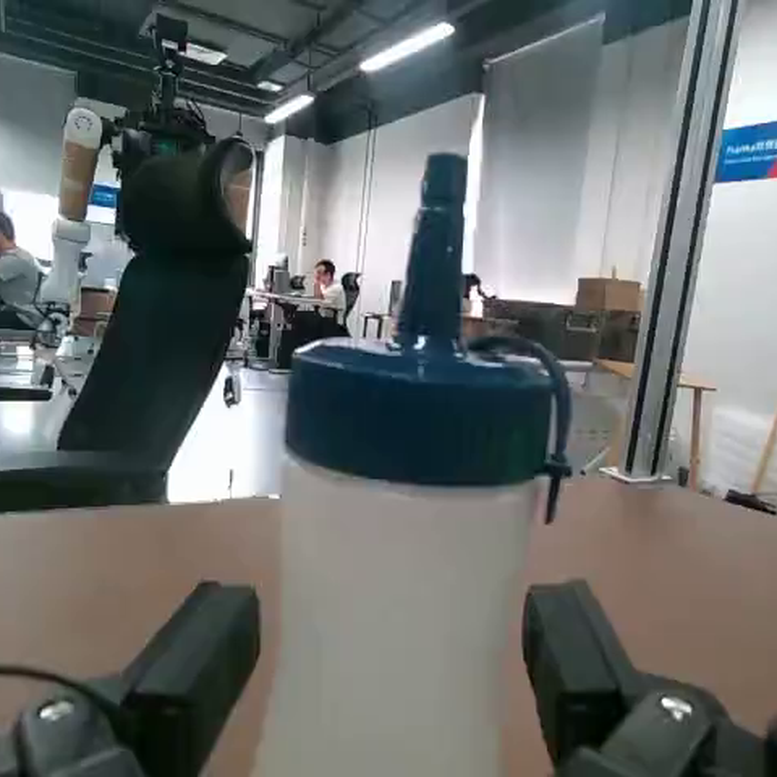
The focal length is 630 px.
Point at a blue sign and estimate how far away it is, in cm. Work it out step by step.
Position in the image: (776, 148)
Endpoints: (768, 121), (773, 178)
Apparent size = sqrt((773 - 768)**2 + (178 - 121)**2) = 57 px
Real size ~ 30.5 cm
Depth = focal length * real size / apparent size = 630 * 30.5 / 57 = 337.1 cm
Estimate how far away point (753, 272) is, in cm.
333.7
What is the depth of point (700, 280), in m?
3.59
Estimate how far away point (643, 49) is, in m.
4.25
